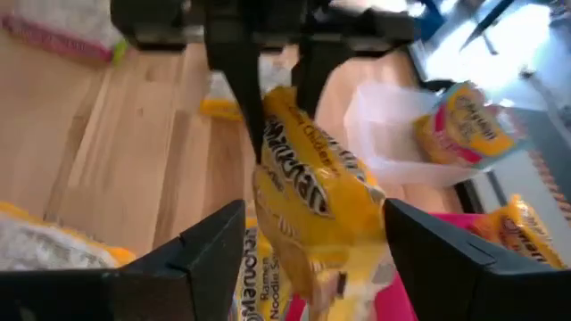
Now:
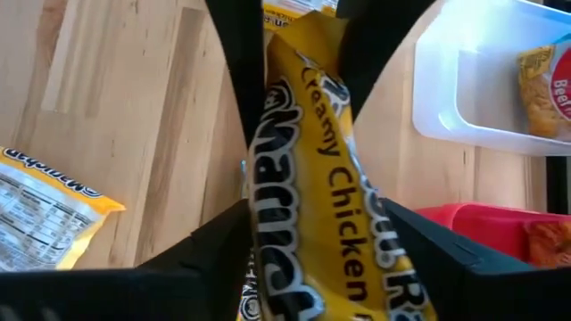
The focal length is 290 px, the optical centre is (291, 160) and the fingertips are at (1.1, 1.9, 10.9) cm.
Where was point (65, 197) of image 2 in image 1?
[89, 248]
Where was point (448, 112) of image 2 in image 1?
[374, 157]
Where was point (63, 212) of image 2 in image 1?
[88, 259]
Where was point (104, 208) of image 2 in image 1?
[120, 255]
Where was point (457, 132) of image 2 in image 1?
[383, 169]
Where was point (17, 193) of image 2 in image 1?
[50, 248]
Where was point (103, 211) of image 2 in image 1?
[119, 258]
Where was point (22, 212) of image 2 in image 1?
[55, 262]
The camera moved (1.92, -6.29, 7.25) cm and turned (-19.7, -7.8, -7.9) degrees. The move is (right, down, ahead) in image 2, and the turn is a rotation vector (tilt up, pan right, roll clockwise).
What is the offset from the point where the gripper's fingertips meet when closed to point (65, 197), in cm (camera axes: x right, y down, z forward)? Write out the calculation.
In image 1: (89, 248)
Lens distortion: small
Corrected for the turn = (89, 248) rotated by (19.7, 7.8, 7.9) degrees = (145, 120)
Shift in x = 145 - 65 = 80 px
Pixels from centre = 145 - 291 = -146 px
Depth = (focal length * move right - pixels from centre * move ahead) / shift = (290 * 1.92 - (-146) * 7.25) / 80 = (556.8 - (-1058.5)) / 80 = 1615.3 / 80 = 20.2 cm
Right of the camera ≈ -16.0 cm
Down from the camera ≈ 2.6 cm
From the fingertips = (right, down, depth) - fingertips = (-16.0, 2.6, 20.2) - (1.1, 1.9, 10.9) = (-17.1, 0.7, 9.3) cm
Is that point where the fingertips would close? no
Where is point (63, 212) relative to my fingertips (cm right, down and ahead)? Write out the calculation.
In image 1: (88, 259)
Lens distortion: small
Corrected for the turn = (88, 259) rotated by (19.7, 7.8, 7.9) degrees = (145, 130)
Shift in x = 145 - 63 = 82 px
Pixels from centre = 145 - 291 = -146 px
Depth = (focal length * move right - pixels from centre * move ahead) / shift = (290 * 1.92 - (-146) * 7.25) / 82 = (556.8 - (-1058.5)) / 82 = 1615.3 / 82 = 19.7 cm
Right of the camera ≈ -15.7 cm
Down from the camera ≈ 3.6 cm
From the fingertips = (right, down, depth) - fingertips = (-15.7, 3.6, 19.7) - (1.1, 1.9, 10.9) = (-16.8, 1.7, 8.8) cm
Is that point where the fingertips would close? no
